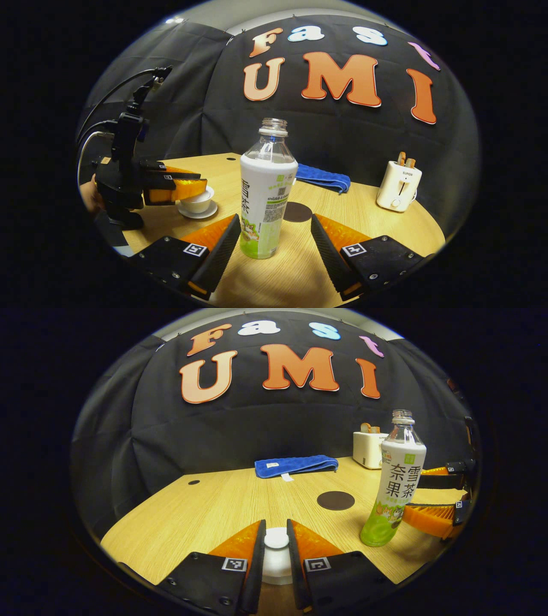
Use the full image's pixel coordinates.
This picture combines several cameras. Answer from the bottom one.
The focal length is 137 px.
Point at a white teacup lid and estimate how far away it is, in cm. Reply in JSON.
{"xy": [276, 541], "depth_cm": 10.6}
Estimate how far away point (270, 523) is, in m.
0.27
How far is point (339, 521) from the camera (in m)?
0.24
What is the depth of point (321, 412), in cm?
56.3
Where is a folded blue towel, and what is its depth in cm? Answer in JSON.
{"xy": [295, 465], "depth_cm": 58.0}
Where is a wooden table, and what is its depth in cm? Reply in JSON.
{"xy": [205, 513], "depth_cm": 30.7}
